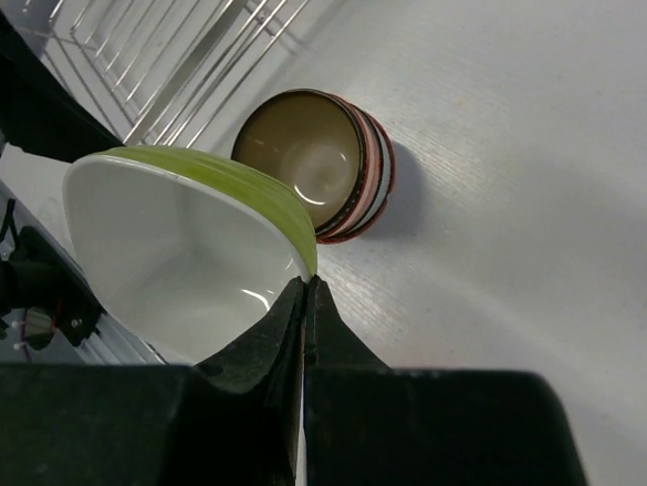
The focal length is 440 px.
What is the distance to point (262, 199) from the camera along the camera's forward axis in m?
0.142

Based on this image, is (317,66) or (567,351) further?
(317,66)

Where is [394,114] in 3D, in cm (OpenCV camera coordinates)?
(6.6, -11.9, 40.2)

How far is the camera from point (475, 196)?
0.369 meters

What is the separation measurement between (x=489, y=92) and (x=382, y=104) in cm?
9.5

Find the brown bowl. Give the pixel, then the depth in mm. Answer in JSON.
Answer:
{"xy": [315, 155], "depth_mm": 369}

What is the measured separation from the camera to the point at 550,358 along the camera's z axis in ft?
1.115

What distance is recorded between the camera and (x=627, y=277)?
0.319 meters

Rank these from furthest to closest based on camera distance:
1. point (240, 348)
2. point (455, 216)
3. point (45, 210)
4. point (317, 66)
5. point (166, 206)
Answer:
point (45, 210)
point (317, 66)
point (455, 216)
point (166, 206)
point (240, 348)

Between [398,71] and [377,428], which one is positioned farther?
[398,71]

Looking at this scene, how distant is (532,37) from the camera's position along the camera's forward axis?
13.90 inches

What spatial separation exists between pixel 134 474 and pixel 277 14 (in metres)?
0.506

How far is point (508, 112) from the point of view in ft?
1.178

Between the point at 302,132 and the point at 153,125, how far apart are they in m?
0.267

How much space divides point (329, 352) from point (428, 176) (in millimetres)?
326

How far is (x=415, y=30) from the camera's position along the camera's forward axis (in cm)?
39.6

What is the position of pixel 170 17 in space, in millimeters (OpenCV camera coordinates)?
(-189, -279, 530)

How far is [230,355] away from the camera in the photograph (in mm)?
83
